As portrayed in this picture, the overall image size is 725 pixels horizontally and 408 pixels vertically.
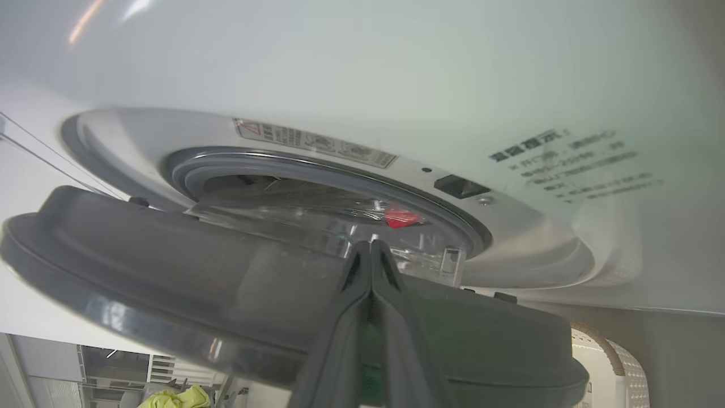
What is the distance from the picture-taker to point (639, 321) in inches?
14.62

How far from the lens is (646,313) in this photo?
365 mm

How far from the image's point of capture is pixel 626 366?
29.3cm

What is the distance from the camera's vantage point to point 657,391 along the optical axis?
33.1 centimetres
